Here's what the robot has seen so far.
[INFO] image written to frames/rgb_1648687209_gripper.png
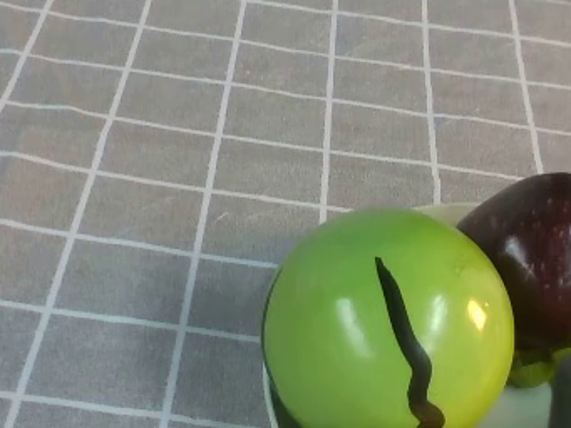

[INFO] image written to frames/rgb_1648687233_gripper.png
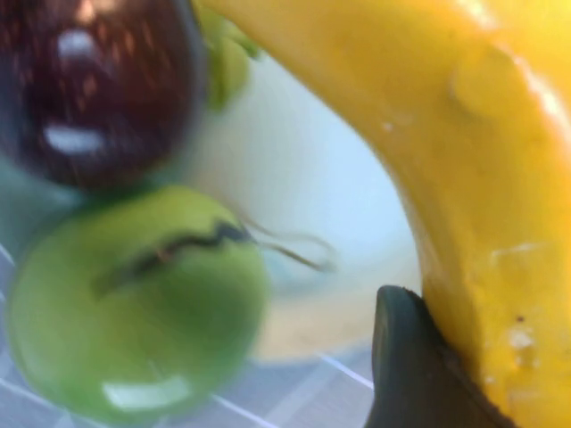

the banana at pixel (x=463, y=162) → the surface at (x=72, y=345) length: 12.1 cm
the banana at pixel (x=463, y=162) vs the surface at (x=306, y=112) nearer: The banana at pixel (x=463, y=162)
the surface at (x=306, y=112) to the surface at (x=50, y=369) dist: 11.7 cm
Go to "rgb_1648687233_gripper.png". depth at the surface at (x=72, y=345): 14.9 cm
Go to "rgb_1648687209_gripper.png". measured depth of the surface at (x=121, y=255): 41.5 cm
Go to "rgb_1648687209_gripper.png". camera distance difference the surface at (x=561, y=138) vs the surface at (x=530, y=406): 13.5 cm
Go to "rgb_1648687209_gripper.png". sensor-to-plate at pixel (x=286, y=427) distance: 32.7 cm
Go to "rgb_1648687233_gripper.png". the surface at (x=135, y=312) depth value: 15.0 cm
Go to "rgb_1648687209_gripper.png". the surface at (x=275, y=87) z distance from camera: 51.6 cm
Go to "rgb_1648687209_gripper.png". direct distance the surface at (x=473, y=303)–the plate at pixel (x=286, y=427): 7.5 cm
